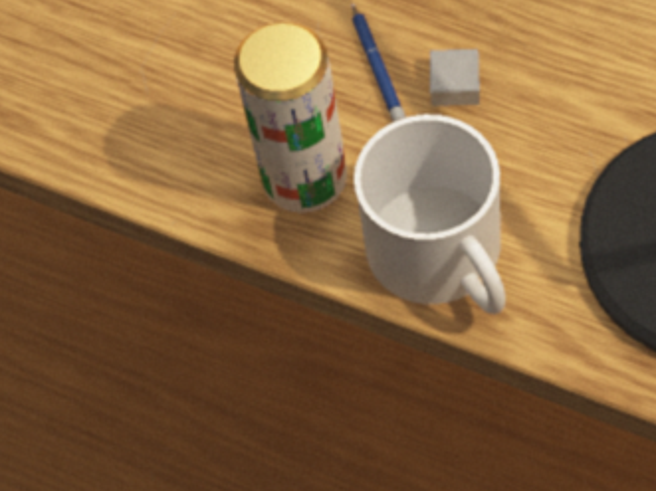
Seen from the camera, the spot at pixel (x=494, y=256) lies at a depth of 107 cm.
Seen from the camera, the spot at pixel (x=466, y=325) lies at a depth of 107 cm.
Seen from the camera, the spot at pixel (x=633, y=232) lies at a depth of 107 cm.
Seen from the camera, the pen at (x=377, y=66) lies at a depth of 115 cm.
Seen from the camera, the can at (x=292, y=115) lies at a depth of 102 cm.
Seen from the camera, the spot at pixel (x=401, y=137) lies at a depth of 106 cm.
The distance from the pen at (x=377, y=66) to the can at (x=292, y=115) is 15 cm.
